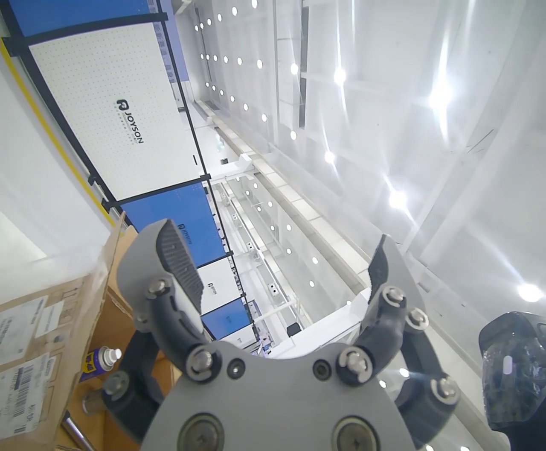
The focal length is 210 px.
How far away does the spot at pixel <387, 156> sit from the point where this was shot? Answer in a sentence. In this image, the depth of the spot at pixel <387, 156> is roughly 446.6 centimetres.
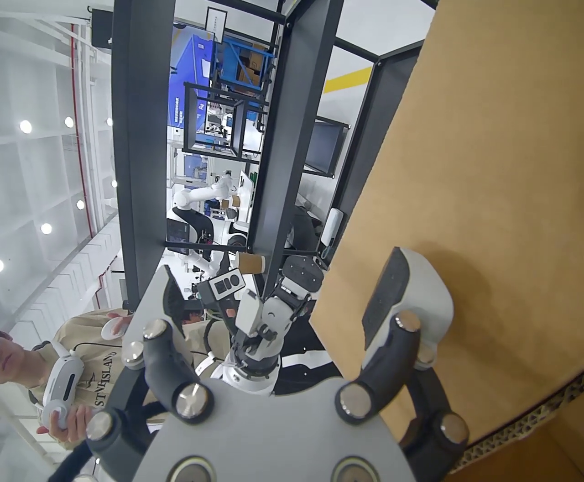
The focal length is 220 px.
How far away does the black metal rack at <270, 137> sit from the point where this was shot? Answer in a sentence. In this image, the depth of the black metal rack at <270, 137> is roughly 67.1 centimetres.
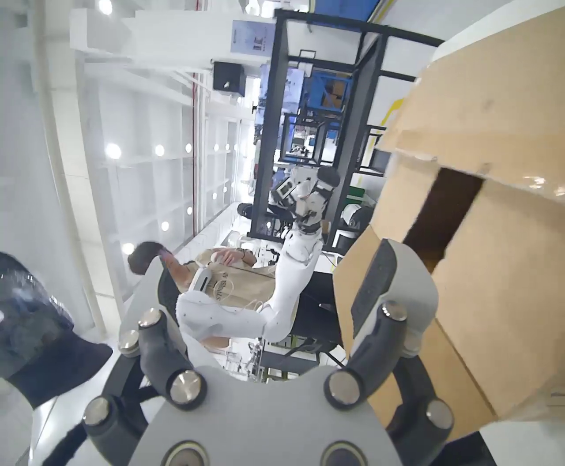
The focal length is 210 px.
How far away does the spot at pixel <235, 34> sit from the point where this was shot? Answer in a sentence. In this image, the depth of the spot at pixel <235, 34> is roughly 295.2 centimetres.
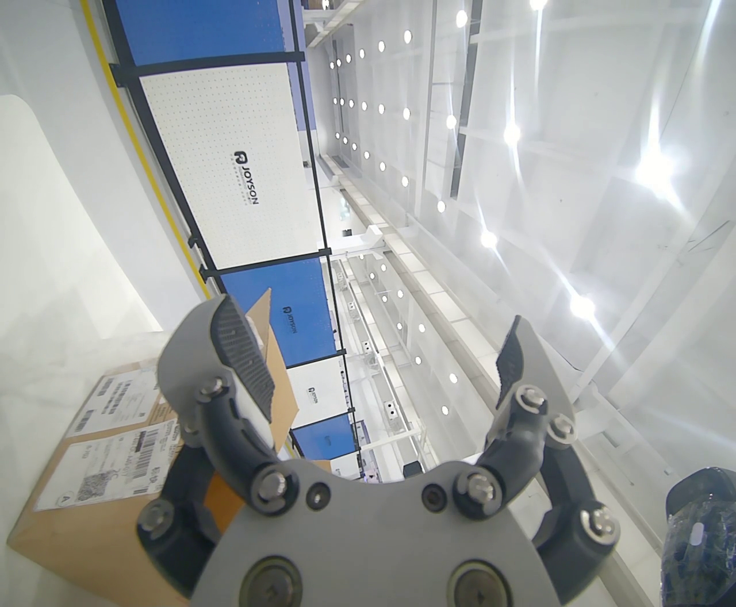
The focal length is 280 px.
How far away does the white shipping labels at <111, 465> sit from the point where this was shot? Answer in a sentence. In this image, the depth of the white shipping labels at <111, 465> is roughly 24.1 centimetres.
